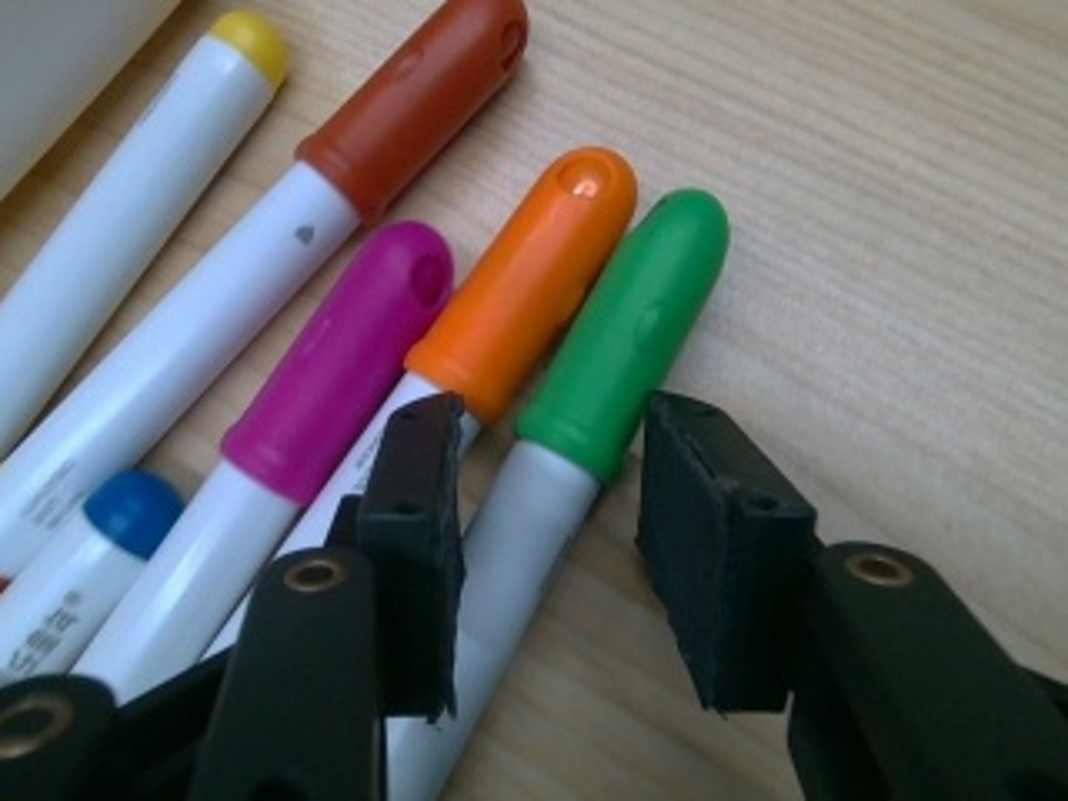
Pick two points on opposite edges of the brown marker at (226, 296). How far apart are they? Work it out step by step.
Physical span ~ 1.4 cm
Opposite edges: (198, 269), (260, 329)
Apparent span = sqrt((260 - 198)**2 + (329 - 269)**2) = 86 px
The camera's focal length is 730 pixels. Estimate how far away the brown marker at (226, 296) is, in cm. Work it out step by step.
Distance from the camera = focal length * physical span / apparent span = 730 * 1.4 / 86 = 11.9 cm
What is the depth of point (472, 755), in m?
0.107
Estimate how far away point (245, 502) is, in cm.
10.6
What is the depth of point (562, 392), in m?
0.107
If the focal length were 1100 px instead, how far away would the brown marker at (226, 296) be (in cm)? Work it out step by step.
Distance from the camera = focal length * physical span / apparent span = 1100 * 1.4 / 86 = 17.9 cm
